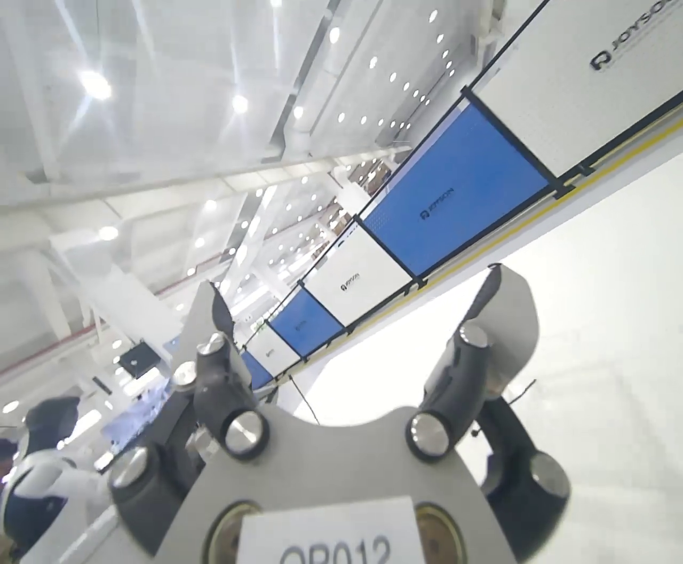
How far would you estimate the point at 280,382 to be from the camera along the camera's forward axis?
405.2 cm

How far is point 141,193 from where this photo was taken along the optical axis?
13.364ft

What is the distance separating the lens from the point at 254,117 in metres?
4.69

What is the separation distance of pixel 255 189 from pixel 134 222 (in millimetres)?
2244

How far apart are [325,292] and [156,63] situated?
3.93 m

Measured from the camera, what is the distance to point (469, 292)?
0.48 meters

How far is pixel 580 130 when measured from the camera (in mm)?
1619

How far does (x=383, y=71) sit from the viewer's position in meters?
5.43

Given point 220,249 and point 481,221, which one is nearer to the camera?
point 481,221

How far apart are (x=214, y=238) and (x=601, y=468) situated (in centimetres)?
670.5

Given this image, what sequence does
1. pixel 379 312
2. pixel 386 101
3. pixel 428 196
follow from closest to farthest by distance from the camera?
1. pixel 428 196
2. pixel 379 312
3. pixel 386 101

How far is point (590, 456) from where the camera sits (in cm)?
16.9

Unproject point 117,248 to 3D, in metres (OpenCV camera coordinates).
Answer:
(-4.153, -0.382, 4.257)

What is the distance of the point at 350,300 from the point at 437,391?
3.18m

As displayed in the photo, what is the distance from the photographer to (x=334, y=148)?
6349mm

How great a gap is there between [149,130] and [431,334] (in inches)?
204.09

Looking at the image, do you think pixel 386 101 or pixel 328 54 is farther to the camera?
pixel 386 101

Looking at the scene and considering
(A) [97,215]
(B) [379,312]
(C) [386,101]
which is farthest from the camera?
(C) [386,101]

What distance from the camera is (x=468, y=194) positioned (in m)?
2.09

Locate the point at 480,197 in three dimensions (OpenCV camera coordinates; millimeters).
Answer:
(1141, -613, 2059)

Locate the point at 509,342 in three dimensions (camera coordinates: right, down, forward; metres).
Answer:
(0.054, 0.024, 0.079)

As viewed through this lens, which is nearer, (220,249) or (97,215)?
(97,215)

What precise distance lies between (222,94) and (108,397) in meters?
5.84
